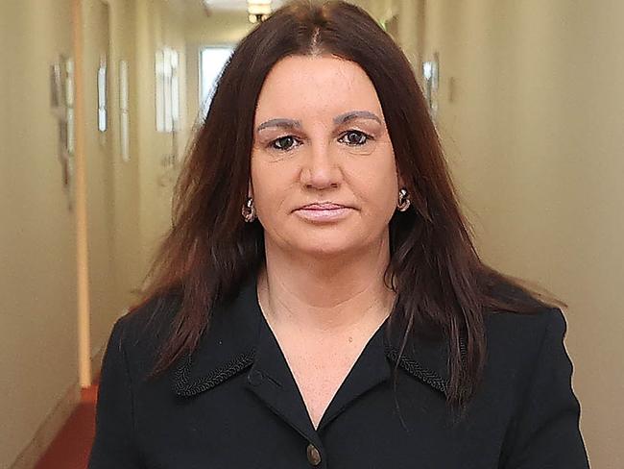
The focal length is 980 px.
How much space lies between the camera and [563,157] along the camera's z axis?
2883 mm

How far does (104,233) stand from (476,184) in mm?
2310

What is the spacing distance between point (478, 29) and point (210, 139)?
10.3 ft

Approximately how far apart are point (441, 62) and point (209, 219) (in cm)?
389

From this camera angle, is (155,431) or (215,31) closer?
(155,431)

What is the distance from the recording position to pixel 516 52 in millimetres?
3488

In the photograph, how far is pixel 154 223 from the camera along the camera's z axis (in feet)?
25.7

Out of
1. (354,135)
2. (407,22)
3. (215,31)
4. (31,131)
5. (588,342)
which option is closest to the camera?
(354,135)

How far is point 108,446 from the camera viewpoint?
1265 mm

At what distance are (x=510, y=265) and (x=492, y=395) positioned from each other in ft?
7.86

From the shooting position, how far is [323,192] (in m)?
1.12

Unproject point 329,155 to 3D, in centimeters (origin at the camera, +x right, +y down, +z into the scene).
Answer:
(2, -9, 113)

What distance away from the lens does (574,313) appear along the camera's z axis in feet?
9.08

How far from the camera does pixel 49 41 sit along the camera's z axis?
4.05 meters

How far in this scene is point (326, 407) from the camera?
1199 millimetres

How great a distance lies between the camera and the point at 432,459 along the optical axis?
1160mm

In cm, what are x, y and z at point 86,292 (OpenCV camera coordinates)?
(-114, 29, 496)

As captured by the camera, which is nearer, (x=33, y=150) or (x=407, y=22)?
(x=33, y=150)

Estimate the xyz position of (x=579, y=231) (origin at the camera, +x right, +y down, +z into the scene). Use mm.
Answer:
(741, -9, 2711)

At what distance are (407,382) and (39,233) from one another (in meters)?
2.89

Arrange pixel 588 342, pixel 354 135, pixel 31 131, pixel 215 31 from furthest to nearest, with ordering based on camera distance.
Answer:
pixel 215 31 → pixel 31 131 → pixel 588 342 → pixel 354 135

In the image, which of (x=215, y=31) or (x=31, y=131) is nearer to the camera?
(x=31, y=131)

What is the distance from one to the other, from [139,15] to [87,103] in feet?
8.18
